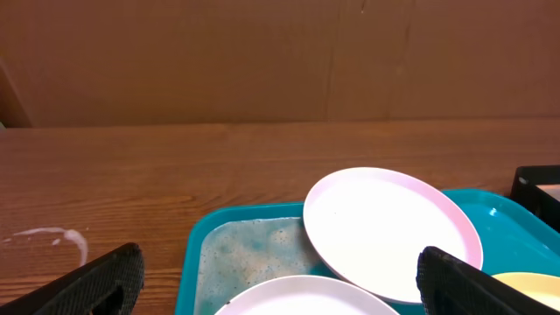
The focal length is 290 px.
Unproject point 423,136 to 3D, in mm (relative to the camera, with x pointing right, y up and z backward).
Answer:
(288, 43, -575)

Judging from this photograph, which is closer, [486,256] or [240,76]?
[486,256]

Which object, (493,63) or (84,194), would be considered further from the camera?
(493,63)

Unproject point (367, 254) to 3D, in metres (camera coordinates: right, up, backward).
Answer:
(0.092, -0.103, -0.304)

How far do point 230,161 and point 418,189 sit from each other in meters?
0.29

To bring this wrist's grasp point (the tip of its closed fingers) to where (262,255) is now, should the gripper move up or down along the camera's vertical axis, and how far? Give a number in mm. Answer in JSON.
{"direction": "down", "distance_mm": 70}

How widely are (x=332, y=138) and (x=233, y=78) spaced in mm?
232

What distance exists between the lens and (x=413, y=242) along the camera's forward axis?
32.0cm

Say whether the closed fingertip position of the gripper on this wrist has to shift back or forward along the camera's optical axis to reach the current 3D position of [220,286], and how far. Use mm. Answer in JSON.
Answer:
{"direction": "forward", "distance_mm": 171}

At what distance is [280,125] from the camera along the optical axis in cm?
61.1

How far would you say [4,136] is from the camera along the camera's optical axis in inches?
21.54

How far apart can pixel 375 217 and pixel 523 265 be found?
15.5 cm

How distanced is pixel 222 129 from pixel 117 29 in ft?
0.85

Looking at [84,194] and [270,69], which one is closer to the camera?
[84,194]

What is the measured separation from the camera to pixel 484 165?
0.48 metres

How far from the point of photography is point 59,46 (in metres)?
0.52

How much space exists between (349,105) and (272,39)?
0.705 ft

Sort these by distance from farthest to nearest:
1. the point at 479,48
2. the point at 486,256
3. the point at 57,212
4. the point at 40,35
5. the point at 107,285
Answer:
1. the point at 479,48
2. the point at 40,35
3. the point at 57,212
4. the point at 486,256
5. the point at 107,285

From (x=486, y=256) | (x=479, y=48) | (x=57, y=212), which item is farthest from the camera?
(x=479, y=48)

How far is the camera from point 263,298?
0.784ft

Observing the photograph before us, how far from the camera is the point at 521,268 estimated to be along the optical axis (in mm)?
296

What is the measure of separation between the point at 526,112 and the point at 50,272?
0.93m

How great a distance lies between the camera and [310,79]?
58.2 centimetres

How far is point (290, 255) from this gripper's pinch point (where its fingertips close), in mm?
219

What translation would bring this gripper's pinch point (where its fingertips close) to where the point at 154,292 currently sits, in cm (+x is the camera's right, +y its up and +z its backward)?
(-12.1, -9.4, -17.3)

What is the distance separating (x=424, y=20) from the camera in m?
0.54

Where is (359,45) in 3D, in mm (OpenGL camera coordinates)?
(150, 221, -552)
